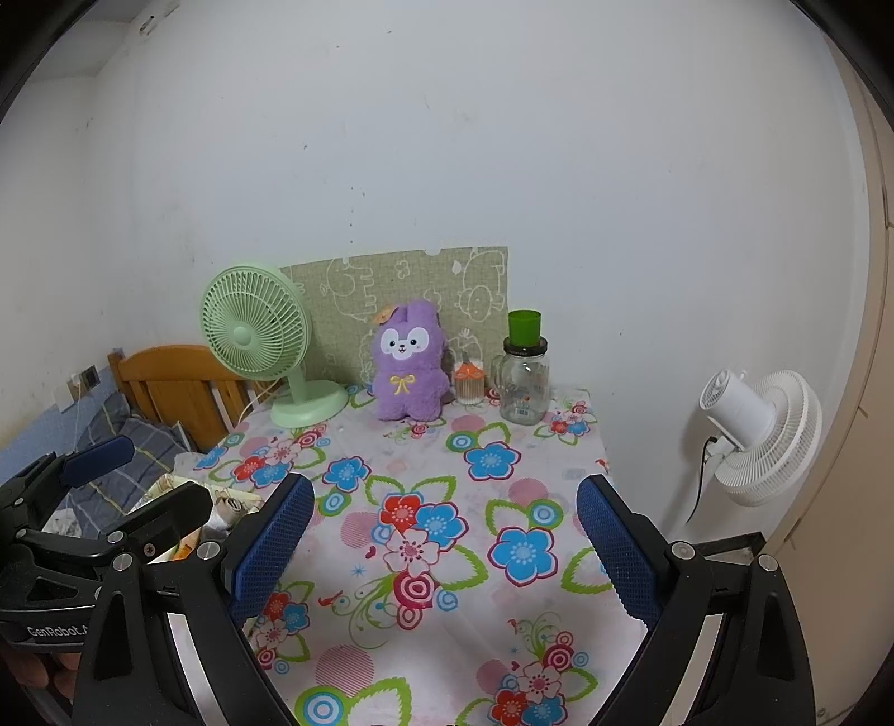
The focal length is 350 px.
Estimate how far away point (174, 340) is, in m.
0.835
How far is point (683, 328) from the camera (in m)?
0.579
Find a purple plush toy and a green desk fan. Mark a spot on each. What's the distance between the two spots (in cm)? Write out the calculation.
Purple plush toy: at (411, 381), depth ≈ 59.7 cm
Green desk fan: at (256, 321), depth ≈ 48.6 cm
Offset across the image ≈ 26.2 cm
Depth offset = 59.7 − 48.6 = 11.1 cm
Straight-line distance = √(offset across the image² + depth offset²) = √(26.2² + 11.1²) = 28.5 cm
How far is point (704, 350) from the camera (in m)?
0.586
